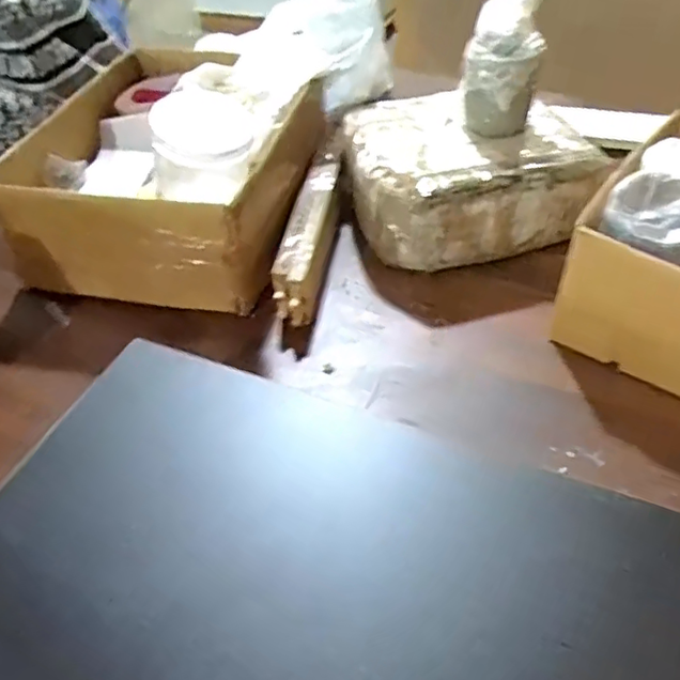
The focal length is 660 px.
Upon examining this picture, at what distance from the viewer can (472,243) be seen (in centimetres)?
63.0

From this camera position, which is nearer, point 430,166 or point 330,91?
point 430,166

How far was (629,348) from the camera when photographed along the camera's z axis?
0.54 m

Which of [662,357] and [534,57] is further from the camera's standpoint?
[534,57]

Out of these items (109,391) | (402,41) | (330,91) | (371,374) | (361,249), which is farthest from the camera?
(402,41)

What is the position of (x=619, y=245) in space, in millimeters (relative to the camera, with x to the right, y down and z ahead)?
(211, -71, 491)

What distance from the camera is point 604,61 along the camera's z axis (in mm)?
1350

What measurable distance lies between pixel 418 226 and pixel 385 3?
115.9cm

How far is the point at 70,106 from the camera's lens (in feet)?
2.18

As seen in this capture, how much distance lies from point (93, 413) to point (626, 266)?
0.40 meters

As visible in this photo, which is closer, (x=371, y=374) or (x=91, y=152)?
(x=371, y=374)

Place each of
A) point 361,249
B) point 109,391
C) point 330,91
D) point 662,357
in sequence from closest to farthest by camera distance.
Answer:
point 109,391 < point 662,357 < point 361,249 < point 330,91

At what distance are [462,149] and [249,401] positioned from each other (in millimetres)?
319

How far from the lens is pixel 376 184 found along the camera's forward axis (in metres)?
0.61

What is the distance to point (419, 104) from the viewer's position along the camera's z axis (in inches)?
27.89

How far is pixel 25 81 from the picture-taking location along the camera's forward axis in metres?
0.72

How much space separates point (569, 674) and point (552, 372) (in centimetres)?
23.3

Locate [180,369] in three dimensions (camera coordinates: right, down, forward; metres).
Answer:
(-0.118, 0.022, 0.487)

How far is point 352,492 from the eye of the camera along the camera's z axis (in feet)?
1.73

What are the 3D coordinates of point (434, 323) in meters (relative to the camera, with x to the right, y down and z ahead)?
(0.089, -0.016, 0.617)

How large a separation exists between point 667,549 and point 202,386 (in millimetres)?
351

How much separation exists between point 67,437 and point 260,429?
0.14 metres

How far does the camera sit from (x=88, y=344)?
0.62 m
